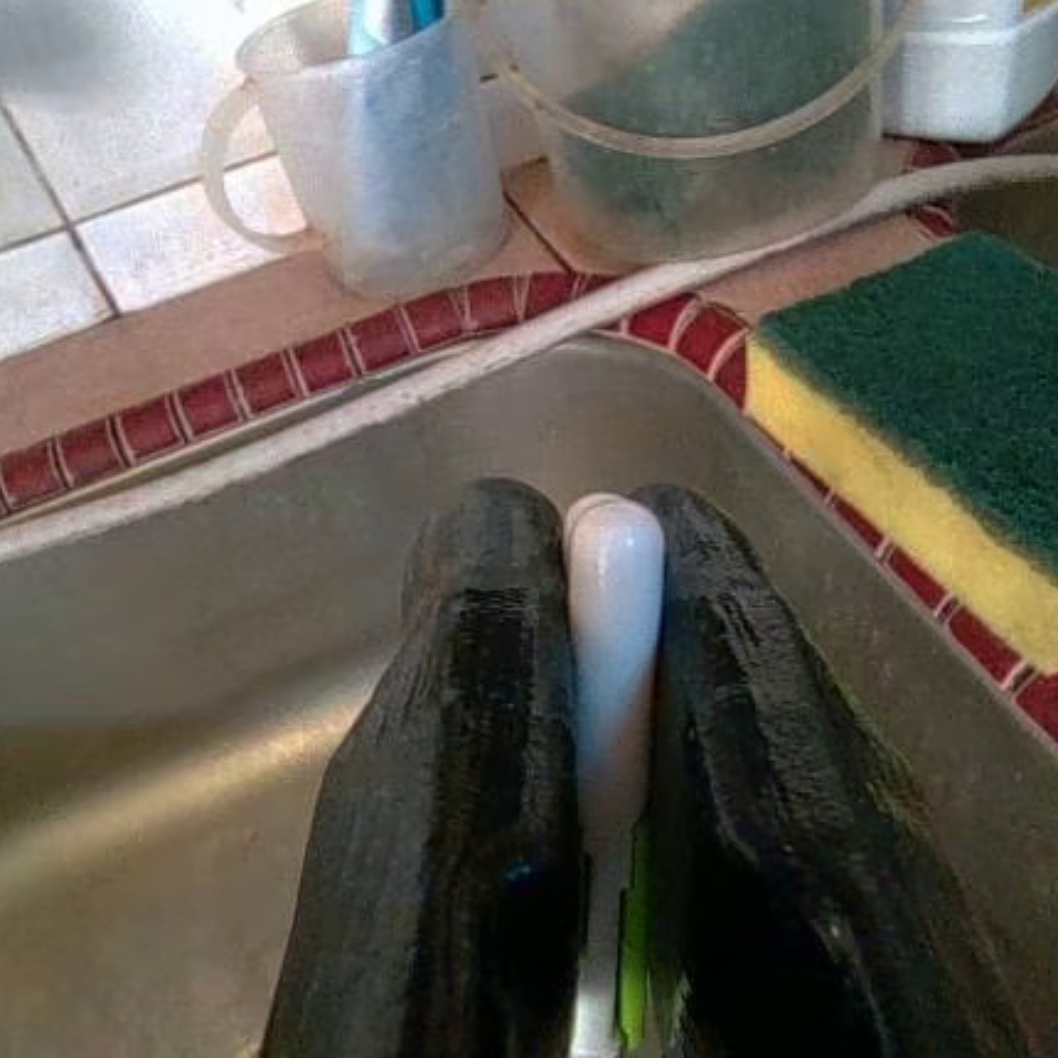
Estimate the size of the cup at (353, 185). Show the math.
Actual size ≈ 9.0 cm
Edge pixels: (317, 2), (375, 296)
Apparent size = √((375 - 317)² + (296 - 2)²) = 300 px
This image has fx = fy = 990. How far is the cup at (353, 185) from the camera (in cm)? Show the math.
Depth = focal length × actual size / apparent size = 990 × 9.0 / 300 = 29.7 cm
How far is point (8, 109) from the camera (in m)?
0.306
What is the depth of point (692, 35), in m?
0.250
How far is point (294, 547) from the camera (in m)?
0.320
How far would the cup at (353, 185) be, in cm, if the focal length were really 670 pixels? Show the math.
Depth = focal length × actual size / apparent size = 670 × 9.0 / 300 = 20.1 cm
